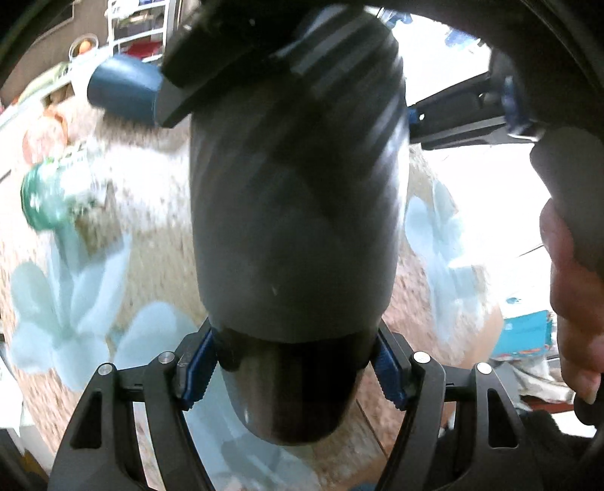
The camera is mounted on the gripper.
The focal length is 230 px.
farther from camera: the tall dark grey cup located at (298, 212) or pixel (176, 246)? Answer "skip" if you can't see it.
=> pixel (176, 246)
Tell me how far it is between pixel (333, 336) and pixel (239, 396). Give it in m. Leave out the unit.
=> 0.058
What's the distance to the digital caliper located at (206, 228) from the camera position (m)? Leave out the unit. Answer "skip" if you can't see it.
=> skip
